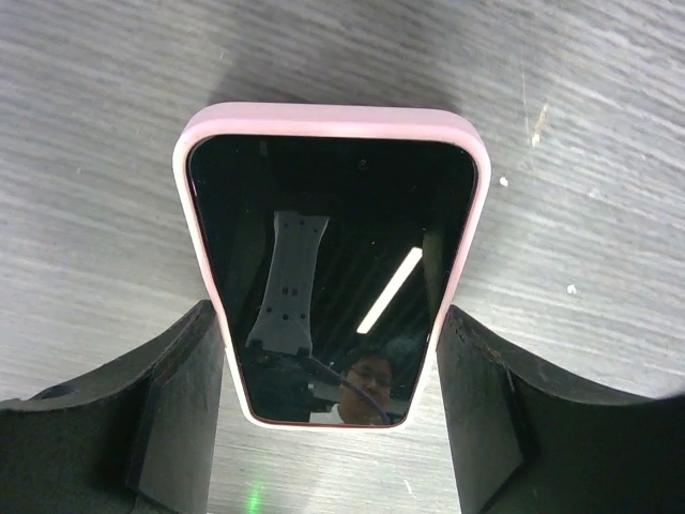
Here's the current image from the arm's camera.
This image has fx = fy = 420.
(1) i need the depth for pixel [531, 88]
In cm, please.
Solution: 10.2 cm
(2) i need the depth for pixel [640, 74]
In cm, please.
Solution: 10.0 cm
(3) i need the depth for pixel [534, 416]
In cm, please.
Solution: 7.2 cm
